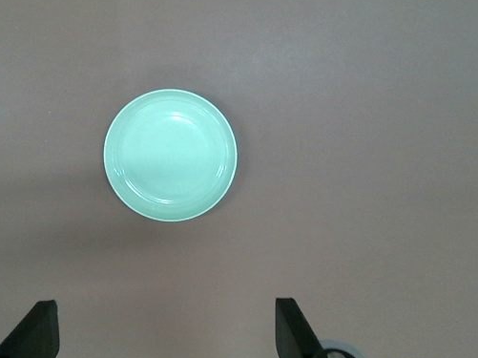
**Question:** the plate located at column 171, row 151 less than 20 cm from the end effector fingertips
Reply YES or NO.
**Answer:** NO.

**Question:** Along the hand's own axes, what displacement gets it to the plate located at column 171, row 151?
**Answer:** 1.6 cm left, 4.3 cm up and 41.5 cm forward.

